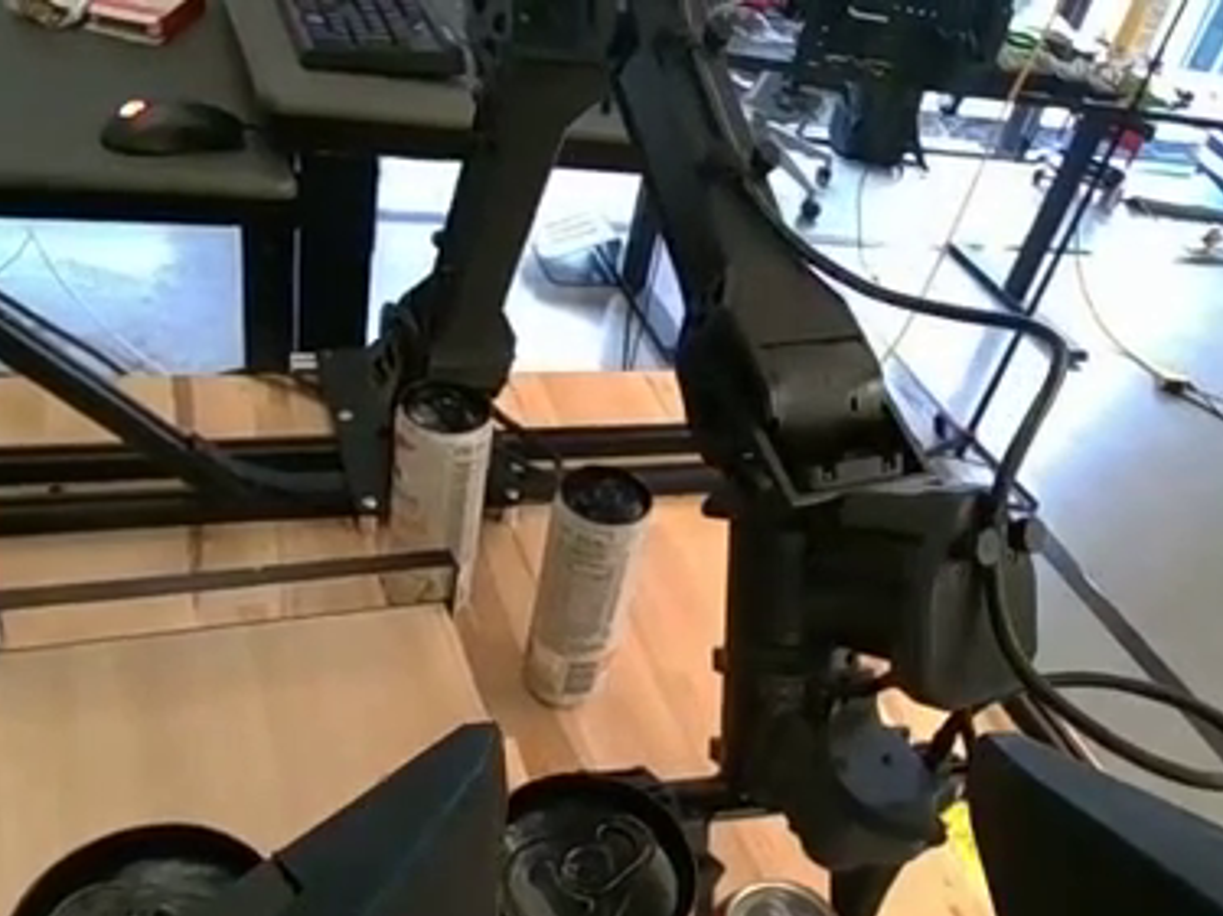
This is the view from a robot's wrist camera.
Query: depth from camera for the white can at (441, 418)
Result: 63.3 centimeters
Query: Quick one: is the slim can at (601, 493) under 2 centimeters wide?
Result: No
Query: If you measured straight from the white can at (441, 418) to the slim can at (601, 493) with a ruler, what would you get?
Result: 11.0 centimeters
Query: Estimate depth: the slim can at (601, 493).
Result: 61.2 centimeters
